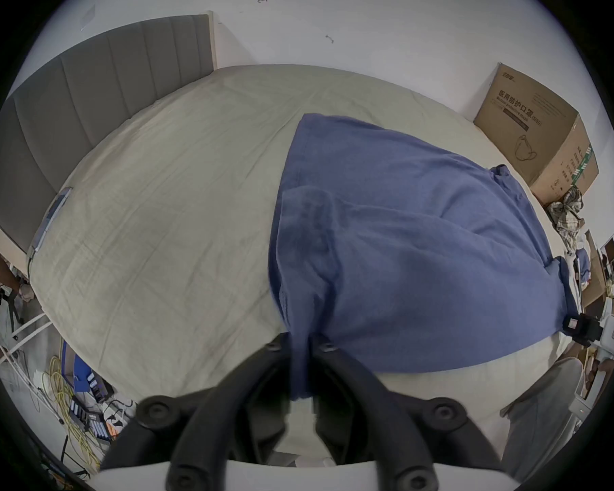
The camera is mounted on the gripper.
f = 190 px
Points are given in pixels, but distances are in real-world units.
- d(the spot at column 346, row 214, the spot at column 242, row 296): 11.6 centimetres
- 3D distance between the spot at column 144, row 339 and the spot at column 300, row 230: 15.4 centimetres
- direct distance the spot at column 208, row 116–the spot at column 430, row 235: 39.0 centimetres
- the spot at column 430, row 235 depth (from camera): 17.2 centimetres
- the spot at column 300, row 230 depth (from camera): 15.7 centimetres
- camera depth of the spot at column 242, row 296: 12.6 centimetres
- viewer distance to the spot at column 208, row 116: 26.9 centimetres
